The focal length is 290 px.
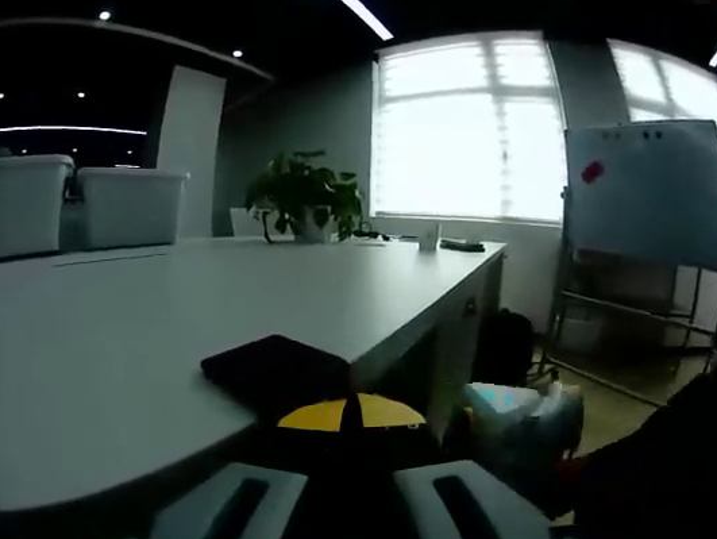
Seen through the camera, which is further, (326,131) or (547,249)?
(326,131)

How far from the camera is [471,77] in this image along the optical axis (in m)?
2.012

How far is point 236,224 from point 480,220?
71.12 inches

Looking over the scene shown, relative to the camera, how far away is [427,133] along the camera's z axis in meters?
2.367

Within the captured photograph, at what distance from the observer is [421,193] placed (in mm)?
2488

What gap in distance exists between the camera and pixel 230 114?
151.82 inches

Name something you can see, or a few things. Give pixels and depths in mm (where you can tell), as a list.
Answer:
- desktop [114, 322]: 153 mm
- potted plant [305, 196]: 915 mm
- whiteboard [647, 193]

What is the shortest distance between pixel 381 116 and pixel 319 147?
0.824 meters

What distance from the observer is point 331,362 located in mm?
121

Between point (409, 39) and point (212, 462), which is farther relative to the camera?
point (409, 39)

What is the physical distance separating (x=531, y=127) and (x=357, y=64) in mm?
2067

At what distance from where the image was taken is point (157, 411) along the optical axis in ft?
0.261

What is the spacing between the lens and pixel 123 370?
0.324ft

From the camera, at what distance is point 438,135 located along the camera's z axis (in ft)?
7.588

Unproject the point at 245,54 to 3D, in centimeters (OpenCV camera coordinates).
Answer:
(-142.1, -267.5, 257.3)

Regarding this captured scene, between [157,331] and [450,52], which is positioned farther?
[450,52]

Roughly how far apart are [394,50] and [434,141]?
3.998 ft

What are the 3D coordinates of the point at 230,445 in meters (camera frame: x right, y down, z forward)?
(-0.043, 0.060, 0.075)
